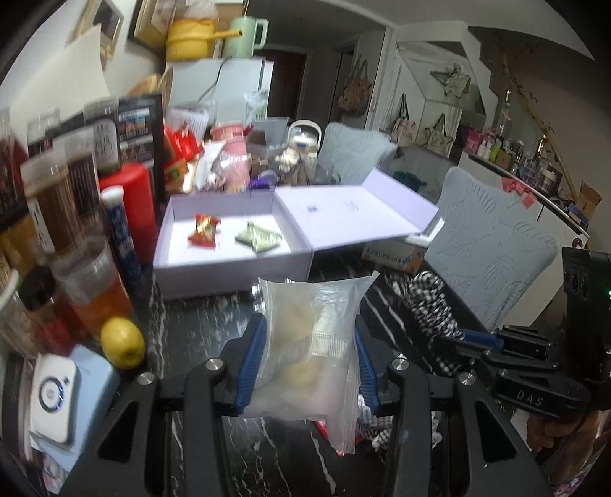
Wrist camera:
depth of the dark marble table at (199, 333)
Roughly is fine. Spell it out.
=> Twenty-six centimetres.
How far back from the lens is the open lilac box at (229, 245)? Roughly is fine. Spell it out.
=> Forty centimetres.
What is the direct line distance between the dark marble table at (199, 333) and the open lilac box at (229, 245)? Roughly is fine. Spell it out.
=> Eighteen centimetres.
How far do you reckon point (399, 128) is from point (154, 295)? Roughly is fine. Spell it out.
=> Two hundred twenty-seven centimetres.
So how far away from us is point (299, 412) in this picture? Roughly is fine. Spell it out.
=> Ten centimetres.
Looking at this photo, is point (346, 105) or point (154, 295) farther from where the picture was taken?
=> Point (346, 105).
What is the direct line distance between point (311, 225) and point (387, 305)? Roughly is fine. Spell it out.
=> Eighteen centimetres.
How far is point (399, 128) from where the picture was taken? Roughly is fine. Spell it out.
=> One hundred eighty-one centimetres.
